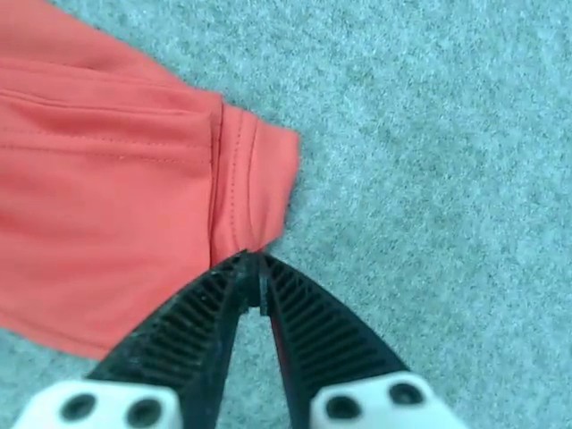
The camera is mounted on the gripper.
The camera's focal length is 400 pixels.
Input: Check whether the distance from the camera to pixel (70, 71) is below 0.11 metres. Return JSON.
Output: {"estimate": false}
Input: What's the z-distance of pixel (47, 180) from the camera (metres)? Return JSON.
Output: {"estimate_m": 0.149}
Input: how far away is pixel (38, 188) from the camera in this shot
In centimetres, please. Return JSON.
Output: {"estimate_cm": 14.8}
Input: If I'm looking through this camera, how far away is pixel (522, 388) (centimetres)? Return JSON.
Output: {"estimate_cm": 24.6}
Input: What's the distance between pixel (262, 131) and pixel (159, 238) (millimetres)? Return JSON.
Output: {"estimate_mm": 59}
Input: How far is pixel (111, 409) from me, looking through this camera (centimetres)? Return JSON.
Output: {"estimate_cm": 7.1}
